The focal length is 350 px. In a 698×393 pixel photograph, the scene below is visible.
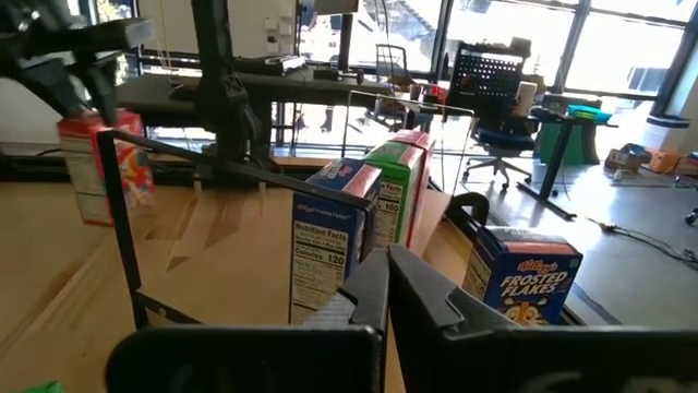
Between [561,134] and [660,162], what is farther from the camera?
[660,162]

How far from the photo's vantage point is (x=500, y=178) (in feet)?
11.665

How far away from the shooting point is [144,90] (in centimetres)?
99.5

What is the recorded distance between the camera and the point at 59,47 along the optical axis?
12.97 inches

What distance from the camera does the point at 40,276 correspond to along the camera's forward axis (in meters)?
0.363

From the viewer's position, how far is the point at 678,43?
395.9cm

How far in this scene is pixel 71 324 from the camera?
31.2 centimetres

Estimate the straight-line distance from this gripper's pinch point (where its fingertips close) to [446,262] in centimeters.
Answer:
38.4

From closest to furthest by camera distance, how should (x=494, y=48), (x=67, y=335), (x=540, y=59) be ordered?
(x=67, y=335)
(x=494, y=48)
(x=540, y=59)

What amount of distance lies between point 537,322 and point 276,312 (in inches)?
8.57

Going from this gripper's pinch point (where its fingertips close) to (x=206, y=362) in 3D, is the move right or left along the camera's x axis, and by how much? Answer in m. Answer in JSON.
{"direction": "left", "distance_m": 0.026}

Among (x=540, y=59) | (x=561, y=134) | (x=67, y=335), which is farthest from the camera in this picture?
(x=540, y=59)

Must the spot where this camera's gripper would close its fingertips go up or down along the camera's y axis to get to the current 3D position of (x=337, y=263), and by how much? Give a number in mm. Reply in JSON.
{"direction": "down", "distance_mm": 24}

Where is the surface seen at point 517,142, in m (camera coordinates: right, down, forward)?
(1.473, -0.493, 3.213)

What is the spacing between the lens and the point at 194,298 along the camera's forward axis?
29.5 cm

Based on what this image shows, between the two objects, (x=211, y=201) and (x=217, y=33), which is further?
(x=211, y=201)

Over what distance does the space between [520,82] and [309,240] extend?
8.210 feet

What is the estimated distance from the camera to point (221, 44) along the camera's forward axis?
53.0cm

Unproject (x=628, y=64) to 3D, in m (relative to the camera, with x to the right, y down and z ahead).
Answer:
(3.086, -1.488, 3.964)

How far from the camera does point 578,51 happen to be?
12.421 ft

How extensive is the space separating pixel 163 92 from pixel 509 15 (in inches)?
139.31

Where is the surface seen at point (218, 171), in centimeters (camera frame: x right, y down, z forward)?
(-23.8, -4.3, 61.4)

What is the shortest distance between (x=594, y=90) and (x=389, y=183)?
4.755 metres

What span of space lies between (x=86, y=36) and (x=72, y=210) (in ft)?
0.930

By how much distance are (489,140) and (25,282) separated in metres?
3.321

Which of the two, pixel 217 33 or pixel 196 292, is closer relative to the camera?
pixel 196 292

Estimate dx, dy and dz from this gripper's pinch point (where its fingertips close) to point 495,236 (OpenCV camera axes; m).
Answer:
(0.102, 0.013, 0.176)
